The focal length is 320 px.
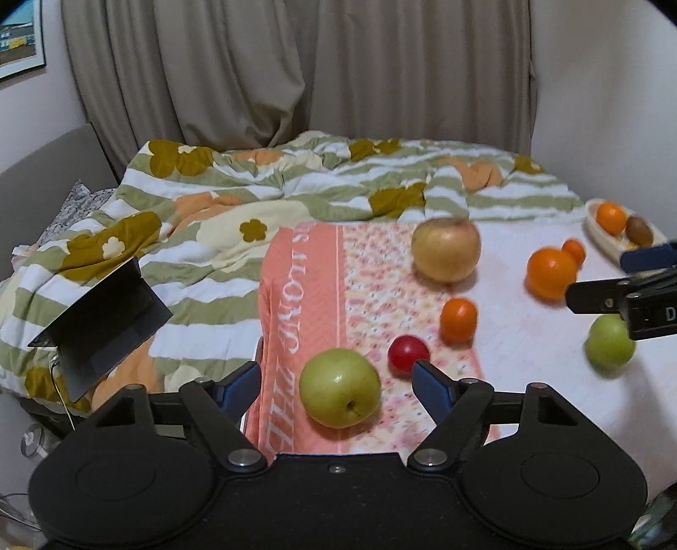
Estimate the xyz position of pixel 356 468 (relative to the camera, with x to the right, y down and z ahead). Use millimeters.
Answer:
(4, 37, 60)

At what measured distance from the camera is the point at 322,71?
112.7cm

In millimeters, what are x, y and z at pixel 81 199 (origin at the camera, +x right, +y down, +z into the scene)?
(-1042, -383, 920)

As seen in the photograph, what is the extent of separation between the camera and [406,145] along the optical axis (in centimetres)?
113.8

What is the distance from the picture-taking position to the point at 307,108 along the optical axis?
4.134 feet

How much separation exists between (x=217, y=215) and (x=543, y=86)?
58.44 inches

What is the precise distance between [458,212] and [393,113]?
88.9 centimetres

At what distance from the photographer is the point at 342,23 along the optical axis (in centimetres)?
98.6

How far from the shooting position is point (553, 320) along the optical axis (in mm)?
266

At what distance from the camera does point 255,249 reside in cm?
71.6

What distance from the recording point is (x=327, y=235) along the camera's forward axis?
385 mm

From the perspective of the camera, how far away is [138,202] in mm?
857

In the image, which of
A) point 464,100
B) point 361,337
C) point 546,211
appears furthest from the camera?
point 464,100

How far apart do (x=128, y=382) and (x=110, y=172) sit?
4.300 feet

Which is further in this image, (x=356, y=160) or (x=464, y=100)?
(x=464, y=100)

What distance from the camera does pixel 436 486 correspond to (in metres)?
0.052

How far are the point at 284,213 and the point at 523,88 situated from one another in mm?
1323

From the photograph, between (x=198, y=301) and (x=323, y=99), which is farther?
(x=323, y=99)

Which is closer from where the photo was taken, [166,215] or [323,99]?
[166,215]

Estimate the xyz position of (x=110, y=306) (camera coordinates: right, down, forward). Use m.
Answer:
(-0.510, 0.027, 0.575)

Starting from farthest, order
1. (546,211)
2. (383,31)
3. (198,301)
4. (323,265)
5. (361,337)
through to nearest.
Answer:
(383,31)
(546,211)
(198,301)
(323,265)
(361,337)

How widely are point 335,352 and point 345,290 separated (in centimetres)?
11.9

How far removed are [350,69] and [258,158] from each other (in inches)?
25.22
